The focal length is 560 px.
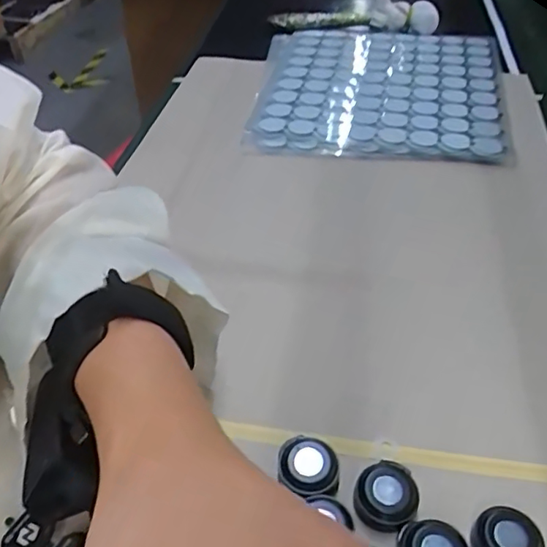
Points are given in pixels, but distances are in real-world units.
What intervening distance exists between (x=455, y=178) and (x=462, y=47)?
0.684 feet

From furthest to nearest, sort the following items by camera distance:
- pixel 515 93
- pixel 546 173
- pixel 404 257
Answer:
pixel 404 257, pixel 515 93, pixel 546 173

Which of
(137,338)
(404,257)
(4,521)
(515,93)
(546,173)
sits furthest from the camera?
(404,257)

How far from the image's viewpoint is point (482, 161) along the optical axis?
489 mm

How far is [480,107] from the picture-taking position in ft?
1.777

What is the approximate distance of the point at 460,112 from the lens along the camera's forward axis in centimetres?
53.6

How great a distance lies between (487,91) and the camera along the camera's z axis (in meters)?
0.559

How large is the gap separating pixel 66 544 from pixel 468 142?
428 mm

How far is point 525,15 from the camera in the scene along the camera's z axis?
0.606 metres

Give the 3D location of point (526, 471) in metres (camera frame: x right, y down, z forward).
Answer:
(0.126, 0.098, 0.280)

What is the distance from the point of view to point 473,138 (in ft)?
1.637

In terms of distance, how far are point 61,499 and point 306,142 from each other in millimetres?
367

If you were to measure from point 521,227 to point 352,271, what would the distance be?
22.8 centimetres

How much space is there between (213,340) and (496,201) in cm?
36.2

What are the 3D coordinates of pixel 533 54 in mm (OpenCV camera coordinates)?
(326, -274, 707)

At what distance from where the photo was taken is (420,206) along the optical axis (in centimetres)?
56.8

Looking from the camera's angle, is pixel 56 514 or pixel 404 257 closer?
pixel 56 514

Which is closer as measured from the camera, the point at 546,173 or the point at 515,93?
the point at 546,173

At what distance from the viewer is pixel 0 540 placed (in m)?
0.254

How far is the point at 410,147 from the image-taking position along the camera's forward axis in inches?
19.30

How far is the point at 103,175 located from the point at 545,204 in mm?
418

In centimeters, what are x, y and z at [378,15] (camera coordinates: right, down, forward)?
(13.7, -33.6, 73.6)

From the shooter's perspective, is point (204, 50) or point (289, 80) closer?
point (289, 80)
